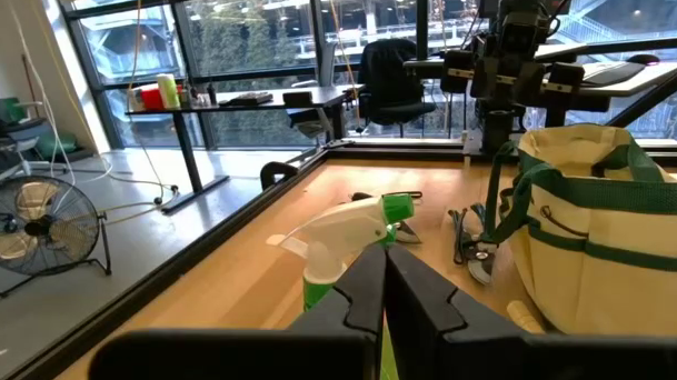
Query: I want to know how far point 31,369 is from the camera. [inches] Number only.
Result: 12
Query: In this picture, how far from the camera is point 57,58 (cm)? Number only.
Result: 407
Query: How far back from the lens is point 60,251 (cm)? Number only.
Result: 204
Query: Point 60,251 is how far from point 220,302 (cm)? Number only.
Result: 220
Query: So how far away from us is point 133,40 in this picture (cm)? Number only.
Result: 404
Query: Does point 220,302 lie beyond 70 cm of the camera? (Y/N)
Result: N
